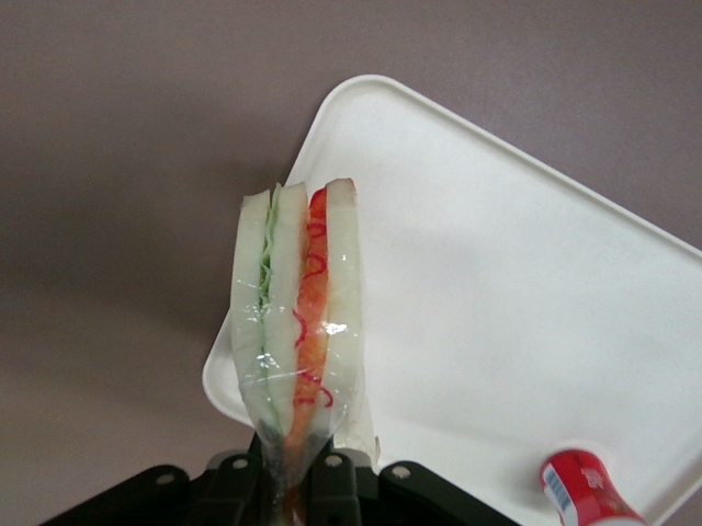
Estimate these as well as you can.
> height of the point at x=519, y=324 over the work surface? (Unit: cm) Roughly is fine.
~0 cm
